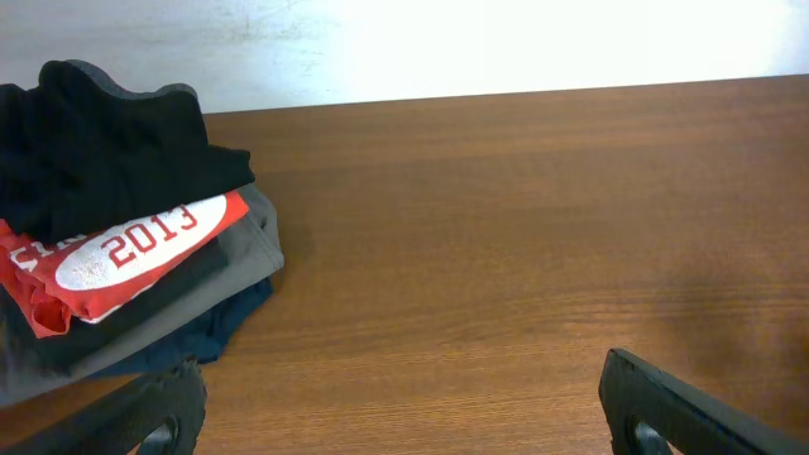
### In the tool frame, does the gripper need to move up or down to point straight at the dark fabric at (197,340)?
down

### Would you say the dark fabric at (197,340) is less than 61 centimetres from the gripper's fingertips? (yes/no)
yes

